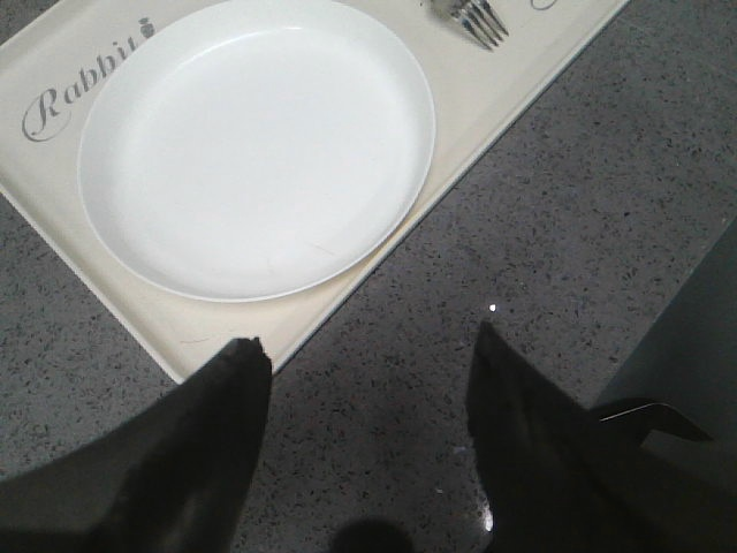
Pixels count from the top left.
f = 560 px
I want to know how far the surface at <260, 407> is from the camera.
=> 4.4 inches.
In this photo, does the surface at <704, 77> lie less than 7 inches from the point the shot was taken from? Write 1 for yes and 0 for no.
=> 0
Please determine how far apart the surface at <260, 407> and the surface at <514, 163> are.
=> 8.6 inches.
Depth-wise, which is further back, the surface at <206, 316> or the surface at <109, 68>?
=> The surface at <109, 68>.
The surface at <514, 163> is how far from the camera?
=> 11.5 inches.
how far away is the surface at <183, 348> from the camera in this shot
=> 10.5 inches.
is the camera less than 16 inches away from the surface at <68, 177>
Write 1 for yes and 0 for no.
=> 1
